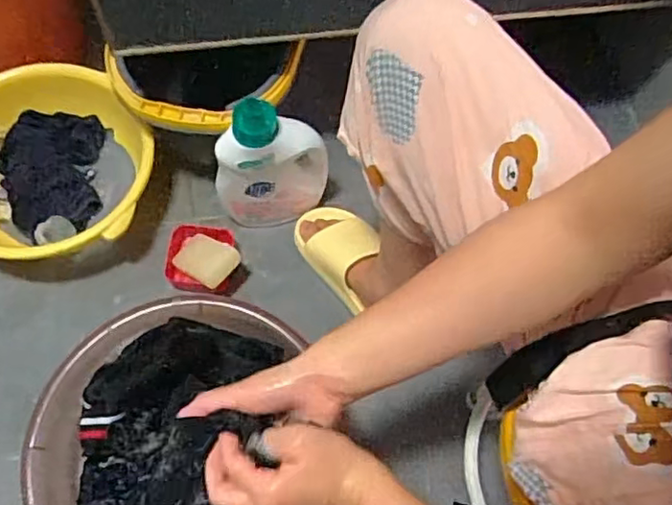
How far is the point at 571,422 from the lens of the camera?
1.546 feet

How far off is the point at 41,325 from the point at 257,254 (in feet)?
1.007

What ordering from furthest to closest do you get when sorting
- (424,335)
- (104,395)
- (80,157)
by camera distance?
(80,157) → (104,395) → (424,335)

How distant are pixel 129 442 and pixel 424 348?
410 mm

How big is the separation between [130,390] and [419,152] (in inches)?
17.12

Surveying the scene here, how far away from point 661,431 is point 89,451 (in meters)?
0.586

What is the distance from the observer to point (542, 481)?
490 millimetres

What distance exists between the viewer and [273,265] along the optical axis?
930mm

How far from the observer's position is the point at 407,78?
1.592 feet

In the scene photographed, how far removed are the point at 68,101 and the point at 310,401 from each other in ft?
2.119

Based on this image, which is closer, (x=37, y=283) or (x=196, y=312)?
(x=196, y=312)

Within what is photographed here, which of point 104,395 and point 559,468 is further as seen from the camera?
point 104,395

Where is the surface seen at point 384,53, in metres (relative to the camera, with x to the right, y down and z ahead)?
(0.038, -0.155, 0.488)

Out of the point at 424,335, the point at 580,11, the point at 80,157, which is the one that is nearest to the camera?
the point at 424,335

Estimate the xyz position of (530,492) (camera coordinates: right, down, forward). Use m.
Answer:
(0.154, 0.189, 0.497)

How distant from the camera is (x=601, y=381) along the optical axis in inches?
17.86

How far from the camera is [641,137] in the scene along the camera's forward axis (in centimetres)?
38.5

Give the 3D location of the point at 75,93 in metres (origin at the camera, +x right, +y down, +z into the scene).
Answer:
(-0.376, -0.229, 0.890)

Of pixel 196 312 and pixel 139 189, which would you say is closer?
pixel 196 312

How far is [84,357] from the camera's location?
0.720 m

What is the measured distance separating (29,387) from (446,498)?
54.7cm

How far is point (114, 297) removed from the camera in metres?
0.862

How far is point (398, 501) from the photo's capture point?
429 mm
